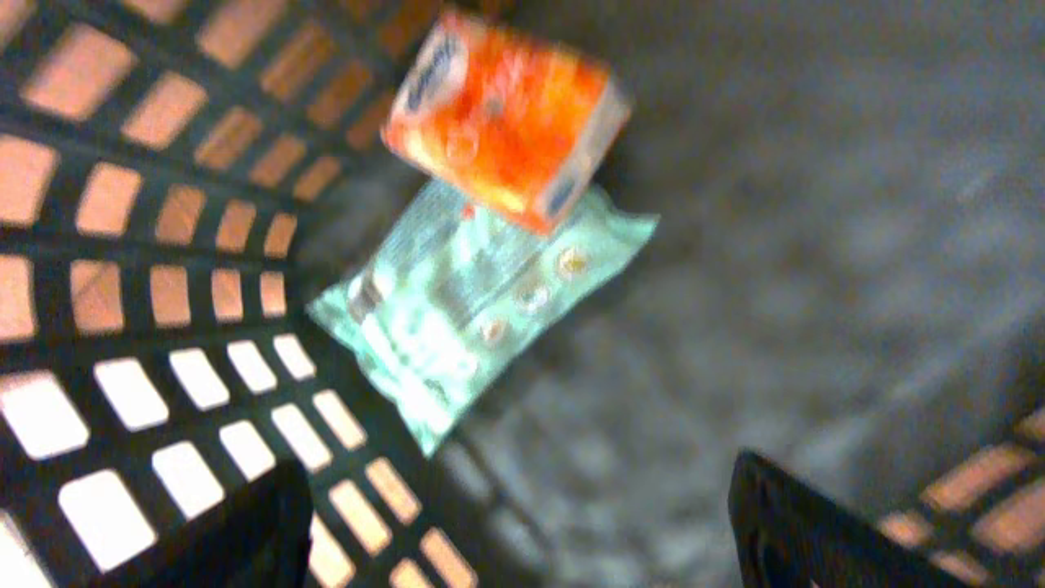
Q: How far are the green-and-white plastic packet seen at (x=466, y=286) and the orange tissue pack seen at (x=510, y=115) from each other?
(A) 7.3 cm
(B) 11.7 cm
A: A
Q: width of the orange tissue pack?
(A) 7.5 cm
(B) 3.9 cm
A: A
